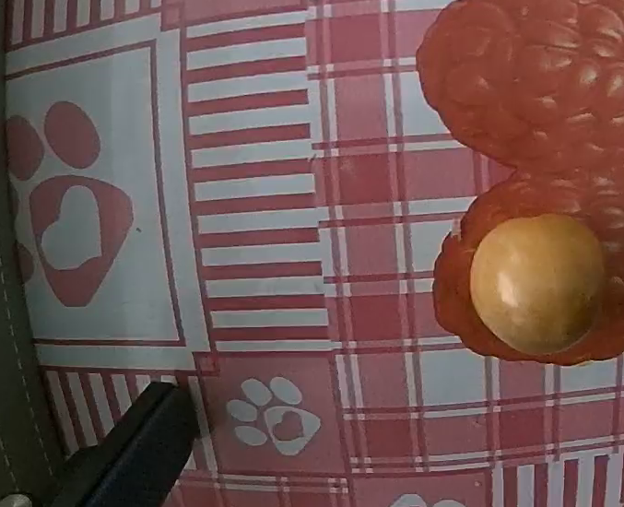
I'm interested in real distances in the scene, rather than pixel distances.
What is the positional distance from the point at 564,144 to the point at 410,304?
0.042 meters

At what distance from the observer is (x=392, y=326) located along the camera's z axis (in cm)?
10.8

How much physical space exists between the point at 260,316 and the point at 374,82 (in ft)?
0.164

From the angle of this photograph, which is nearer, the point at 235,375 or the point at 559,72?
the point at 559,72

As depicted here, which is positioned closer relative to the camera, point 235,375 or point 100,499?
point 100,499

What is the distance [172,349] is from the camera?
118 mm

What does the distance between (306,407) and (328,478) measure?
0.058 ft

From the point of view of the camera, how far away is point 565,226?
87mm

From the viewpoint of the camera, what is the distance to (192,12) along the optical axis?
105mm

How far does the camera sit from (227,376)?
0.117 m

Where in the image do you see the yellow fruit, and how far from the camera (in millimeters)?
[536, 284], 85 millimeters

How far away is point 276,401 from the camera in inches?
4.54

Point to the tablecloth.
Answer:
(258, 148)

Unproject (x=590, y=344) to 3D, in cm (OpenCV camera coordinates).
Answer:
(5.3, 1.8, 10.0)

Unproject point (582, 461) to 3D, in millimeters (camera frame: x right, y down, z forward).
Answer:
(55, 45, 105)

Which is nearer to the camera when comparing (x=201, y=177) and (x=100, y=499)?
(x=100, y=499)

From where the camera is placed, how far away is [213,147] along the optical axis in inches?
4.28

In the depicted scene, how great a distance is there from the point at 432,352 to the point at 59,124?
0.093 m

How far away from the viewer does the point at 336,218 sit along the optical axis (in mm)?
106
